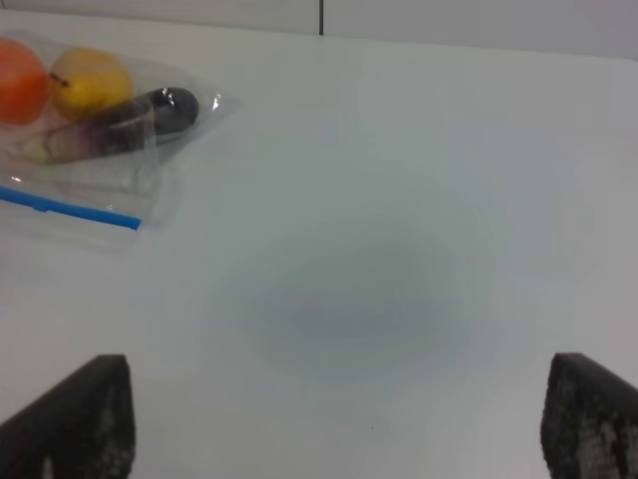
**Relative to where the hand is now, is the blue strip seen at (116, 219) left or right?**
Left

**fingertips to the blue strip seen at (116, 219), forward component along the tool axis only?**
0.316m

